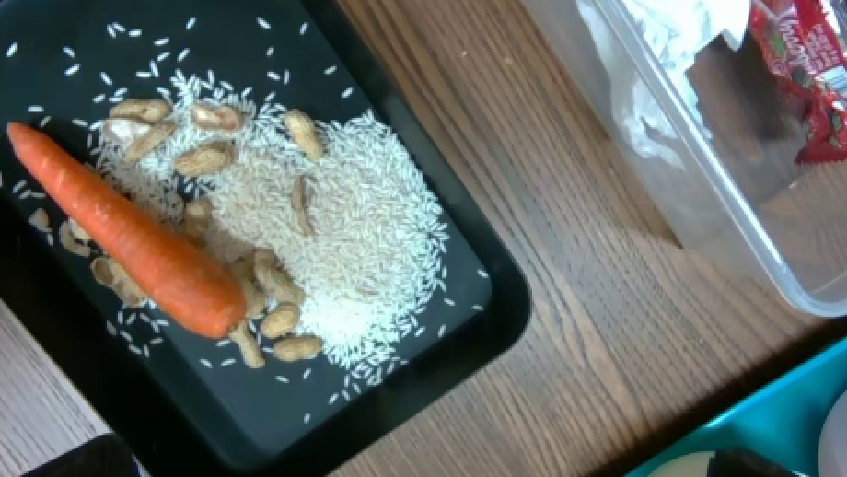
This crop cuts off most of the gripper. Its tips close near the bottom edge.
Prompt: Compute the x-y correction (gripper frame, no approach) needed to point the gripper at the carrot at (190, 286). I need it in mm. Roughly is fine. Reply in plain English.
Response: It's 101 millimeters to the left and 53 millimeters down.

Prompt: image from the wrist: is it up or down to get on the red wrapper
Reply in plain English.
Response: Nudge it up.

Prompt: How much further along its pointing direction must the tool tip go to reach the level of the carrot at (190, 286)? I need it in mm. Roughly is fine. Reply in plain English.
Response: Estimated 156 millimeters.

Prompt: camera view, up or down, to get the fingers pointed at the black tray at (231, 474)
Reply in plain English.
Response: Move the hand down.

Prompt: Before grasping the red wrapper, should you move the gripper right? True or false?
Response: true

